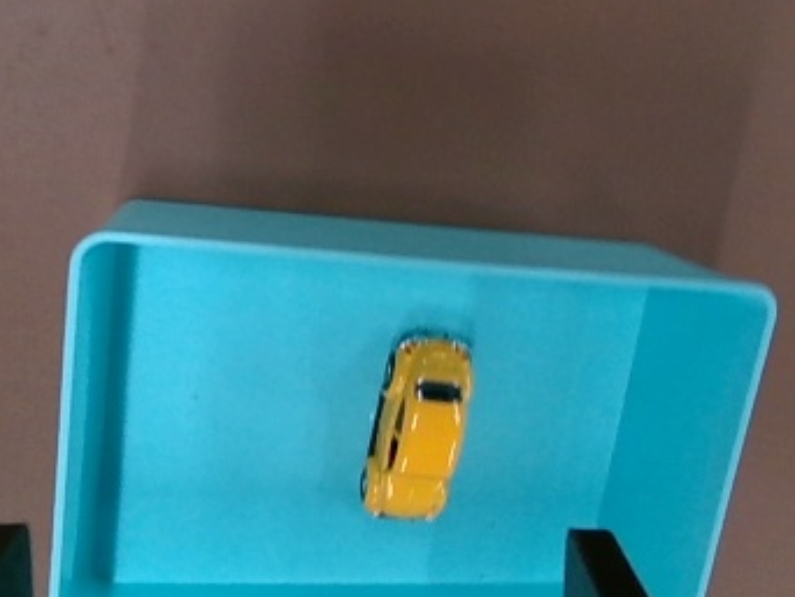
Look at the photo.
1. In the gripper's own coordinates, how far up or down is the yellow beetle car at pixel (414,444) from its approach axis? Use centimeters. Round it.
down 9 cm
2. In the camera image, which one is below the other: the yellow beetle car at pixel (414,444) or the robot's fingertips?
the robot's fingertips
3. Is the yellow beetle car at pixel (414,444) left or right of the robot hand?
right
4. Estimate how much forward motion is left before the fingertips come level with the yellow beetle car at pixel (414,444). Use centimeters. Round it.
about 30 cm
